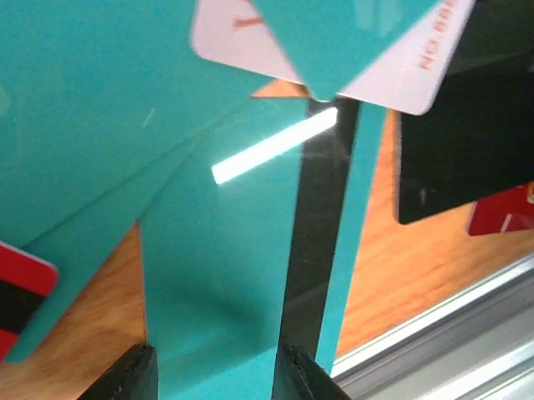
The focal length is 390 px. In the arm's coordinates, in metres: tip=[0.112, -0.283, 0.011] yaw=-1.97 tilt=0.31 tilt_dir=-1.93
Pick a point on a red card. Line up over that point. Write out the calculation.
Red card: at (504, 211)
Where the gripper would land: (210, 353)
Gap right in the picture ≈ 0.084 m
Gap up in the picture ≈ 0.030 m
Picture right, in the arm's axes = (cos(yaw), sin(yaw)) = (cos(-1.97), sin(-1.97)) = (-0.389, -0.921)
Picture up, in the arm's axes = (-sin(yaw), cos(yaw)) = (0.921, -0.389)
Move = gap right × picture right + gap up × picture up = 0.084 × (-0.389, -0.921) + 0.030 × (0.921, -0.389) = (-0.005, -0.089) m
Target = tip + move = (0.112, -0.283) + (-0.005, -0.089) = (0.107, -0.372) m
Length of the move = √((-0.005)² + (-0.089)²) = 0.089 m
Lined up already (within 0.02 m)? 0.089 ≥ 0.02, so no
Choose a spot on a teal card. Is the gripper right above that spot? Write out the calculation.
Teal card: at (332, 35)
Where the gripper would land: (210, 353)
Gap right in the picture ≈ 0.023 m
Gap up in the picture ≈ 0.072 m
Picture right, in the arm's axes = (cos(yaw), sin(yaw)) = (cos(-1.97), sin(-1.97)) = (-0.389, -0.921)
Picture up, in the arm's axes = (-sin(yaw), cos(yaw)) = (0.921, -0.389)
Move = gap right × picture right + gap up × picture up = 0.023 × (-0.389, -0.921) + 0.072 × (0.921, -0.389) = (0.057, -0.049) m
Target = tip + move = (0.112, -0.283) + (0.057, -0.049) = (0.169, -0.332) m
Length of the move = √(0.057² + (-0.049)²) = 0.075 m
Lined up (within 0.02 m)? 0.075 ≥ 0.02, so no
